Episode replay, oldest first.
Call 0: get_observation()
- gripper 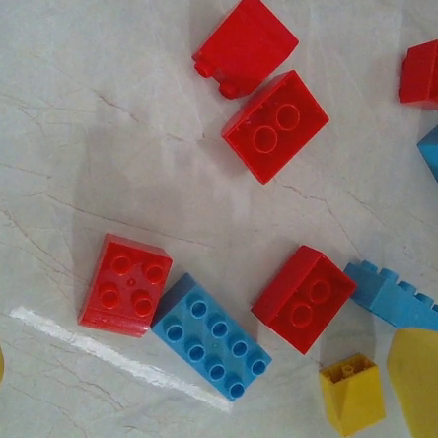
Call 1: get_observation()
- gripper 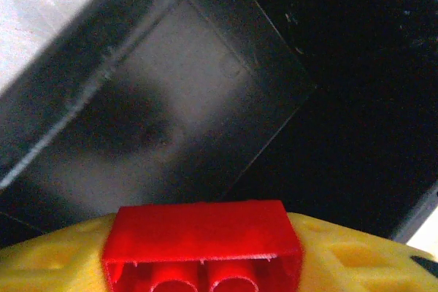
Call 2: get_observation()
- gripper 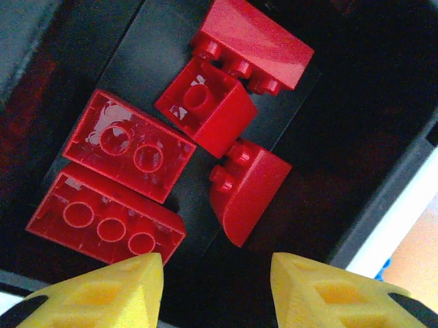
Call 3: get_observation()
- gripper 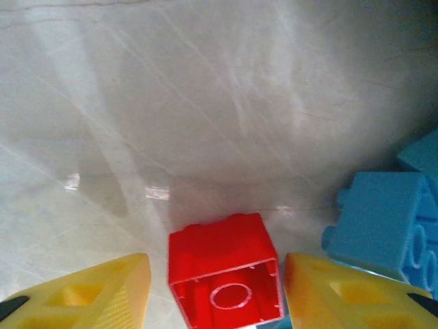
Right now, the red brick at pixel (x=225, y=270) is two centimetres from the gripper tips.
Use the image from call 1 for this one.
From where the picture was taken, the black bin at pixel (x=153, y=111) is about thirteen centimetres away.
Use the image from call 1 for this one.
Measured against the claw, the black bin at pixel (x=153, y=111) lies left.
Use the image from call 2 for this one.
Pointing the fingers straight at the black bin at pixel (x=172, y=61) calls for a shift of two centimetres to the left and six centimetres up.
